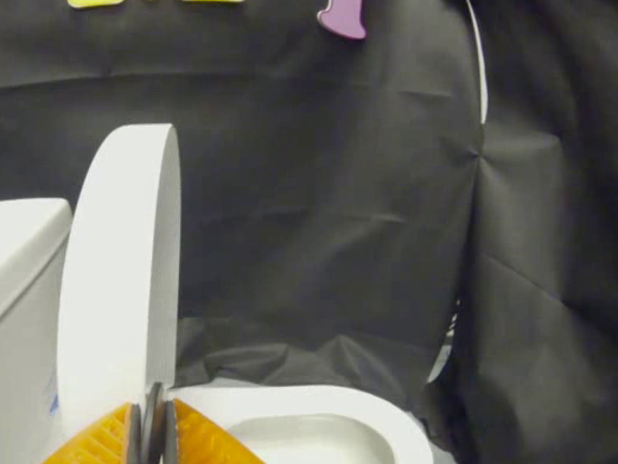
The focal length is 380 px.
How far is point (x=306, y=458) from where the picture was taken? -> 465 millimeters.
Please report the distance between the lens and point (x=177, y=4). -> 664 millimeters.
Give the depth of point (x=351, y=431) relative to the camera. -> 490 millimeters.
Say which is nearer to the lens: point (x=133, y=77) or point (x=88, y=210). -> Point (x=88, y=210).
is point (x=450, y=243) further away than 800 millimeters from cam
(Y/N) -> Y.
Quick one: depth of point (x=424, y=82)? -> 897 millimeters.
